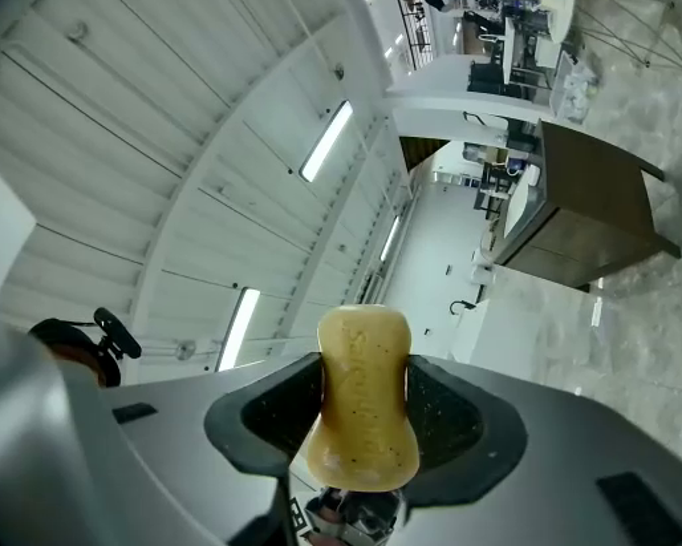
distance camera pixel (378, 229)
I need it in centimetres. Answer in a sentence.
From the lens, pixel (378, 229) is about 443.4 centimetres away.
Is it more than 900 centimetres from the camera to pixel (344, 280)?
No.
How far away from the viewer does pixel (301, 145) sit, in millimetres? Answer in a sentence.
The range from the camera to pixel (301, 145) is 2058 millimetres.
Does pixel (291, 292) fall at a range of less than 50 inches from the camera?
No.
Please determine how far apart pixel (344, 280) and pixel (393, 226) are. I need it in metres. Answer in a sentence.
Measured in 3D, the distance from pixel (344, 280) to pixel (393, 226) is 1.739 metres.
